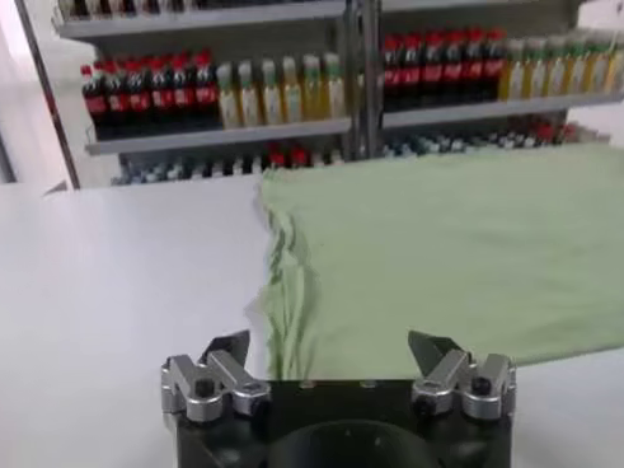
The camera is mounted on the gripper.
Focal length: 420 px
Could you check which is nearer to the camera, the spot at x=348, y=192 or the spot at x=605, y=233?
spot at x=605, y=233
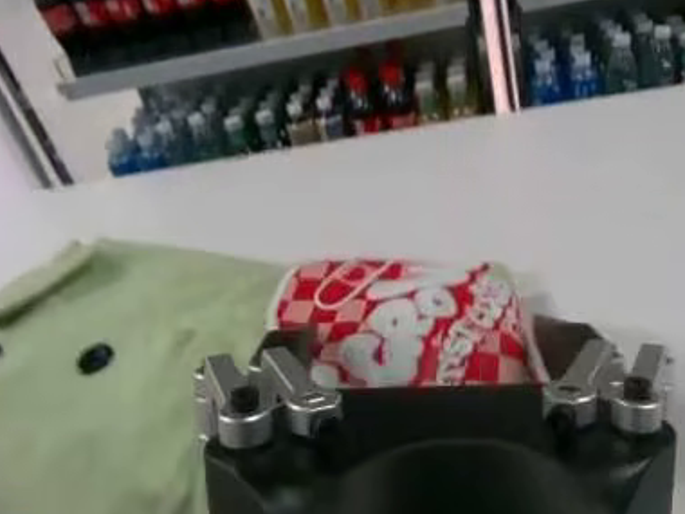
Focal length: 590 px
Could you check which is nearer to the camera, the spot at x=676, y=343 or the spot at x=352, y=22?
spot at x=676, y=343
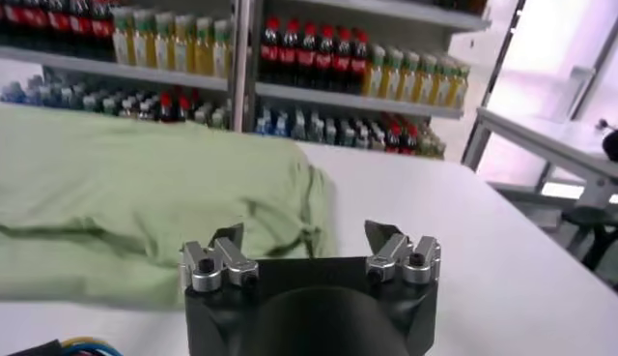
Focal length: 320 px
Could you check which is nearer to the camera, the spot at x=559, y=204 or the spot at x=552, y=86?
spot at x=552, y=86
